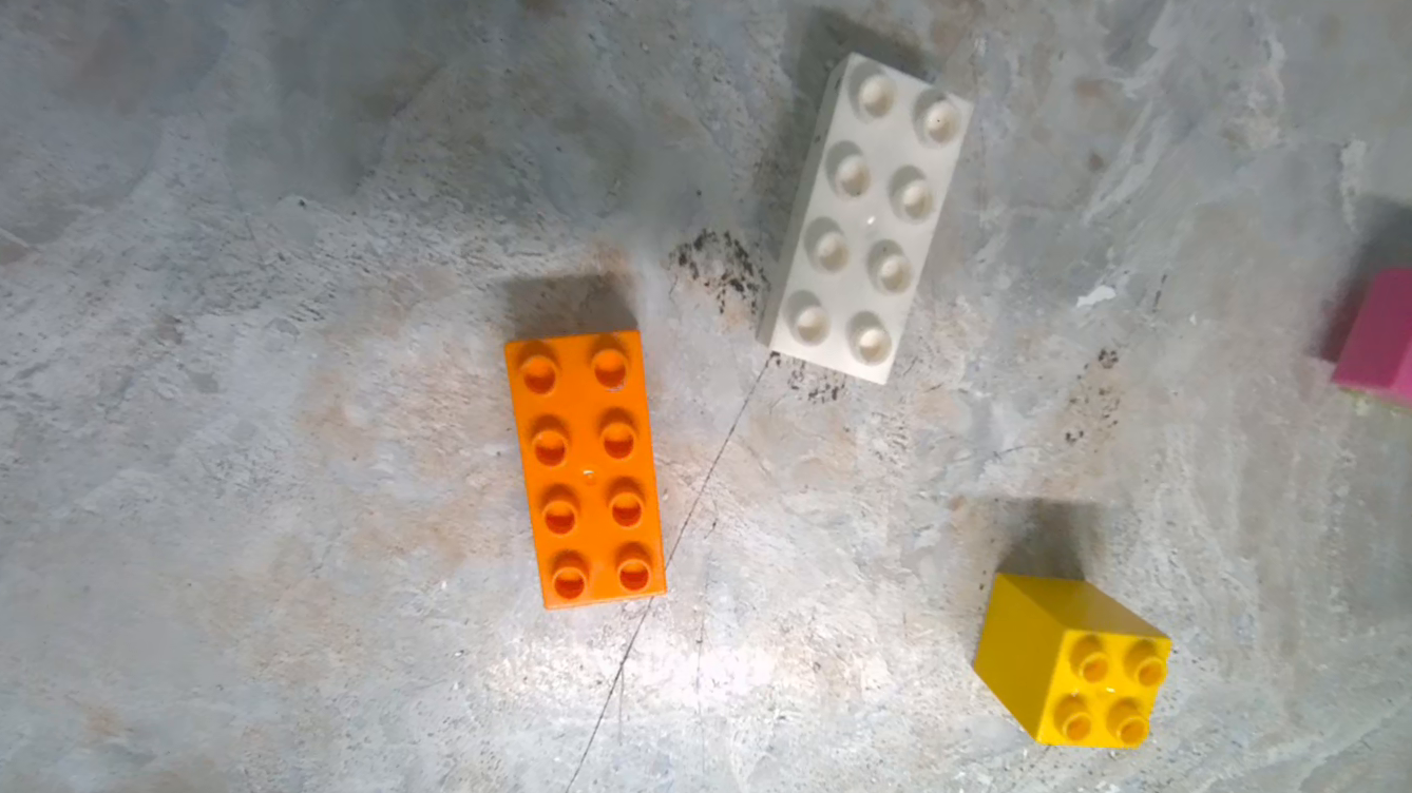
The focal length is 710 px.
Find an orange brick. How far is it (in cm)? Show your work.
Position in the image: (577, 379)
Opposite edges: (571, 336), (604, 600)
Size in pixels = sqrt((604 - 571)^2 + (600 - 336)^2) = 266 px
Actual size: about 6.2 cm
Depth = focal length * actual size / size in pixels = 710 * 6.2 / 266 = 16.5 cm
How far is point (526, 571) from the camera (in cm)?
19.9
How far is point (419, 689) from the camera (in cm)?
20.3
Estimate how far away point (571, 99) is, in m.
0.171
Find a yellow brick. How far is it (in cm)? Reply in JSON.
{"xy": [1069, 659], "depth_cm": 18.8}
